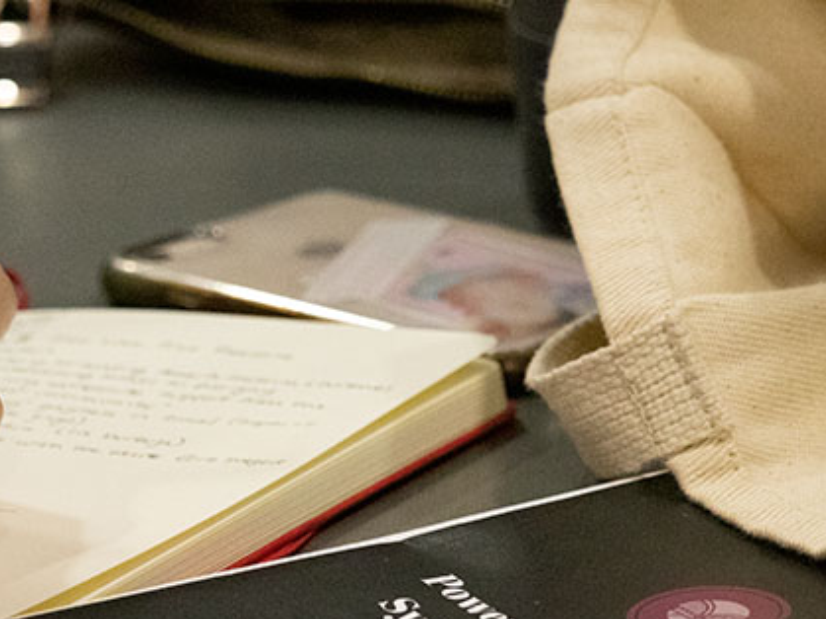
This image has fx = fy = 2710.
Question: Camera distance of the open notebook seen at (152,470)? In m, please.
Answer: Somewhere near 0.583 meters.

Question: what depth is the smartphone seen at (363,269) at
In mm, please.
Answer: About 721 millimeters.

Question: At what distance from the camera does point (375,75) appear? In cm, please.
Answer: 97.0 centimeters from the camera.

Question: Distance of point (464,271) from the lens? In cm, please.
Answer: Roughly 71.0 centimeters from the viewpoint.

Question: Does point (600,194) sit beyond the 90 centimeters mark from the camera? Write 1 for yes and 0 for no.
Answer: 0

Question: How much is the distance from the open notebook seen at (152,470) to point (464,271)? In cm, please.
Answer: Approximately 15.9 centimeters.

